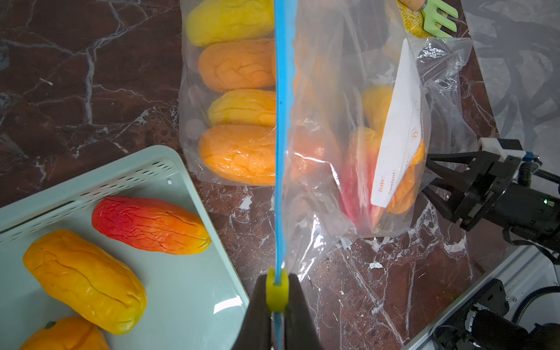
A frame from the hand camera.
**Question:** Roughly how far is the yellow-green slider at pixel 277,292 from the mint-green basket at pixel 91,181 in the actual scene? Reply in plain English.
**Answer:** A straight line from the yellow-green slider at pixel 277,292 to the mint-green basket at pixel 91,181 would be 17.9 centimetres long.

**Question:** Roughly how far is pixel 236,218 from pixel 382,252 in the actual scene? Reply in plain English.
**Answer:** A straight line from pixel 236,218 to pixel 382,252 would be 25.7 centimetres long.

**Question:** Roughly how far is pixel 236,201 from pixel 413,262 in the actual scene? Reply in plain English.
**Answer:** A straight line from pixel 236,201 to pixel 413,262 would be 33.5 centimetres long.

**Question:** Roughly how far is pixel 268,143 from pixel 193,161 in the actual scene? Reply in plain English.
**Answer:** A straight line from pixel 268,143 to pixel 193,161 would be 8.5 centimetres long.

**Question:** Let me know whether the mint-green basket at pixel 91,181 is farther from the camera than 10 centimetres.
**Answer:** Yes

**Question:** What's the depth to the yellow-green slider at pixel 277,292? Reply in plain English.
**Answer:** The yellow-green slider at pixel 277,292 sits 7.8 centimetres from the camera.

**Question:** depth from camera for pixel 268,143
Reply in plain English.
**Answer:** From the look of it, pixel 268,143 is 22.0 centimetres from the camera.

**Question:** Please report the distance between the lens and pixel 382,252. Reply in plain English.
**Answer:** Along the camera's viewing axis, pixel 382,252 is 33.8 centimetres out.

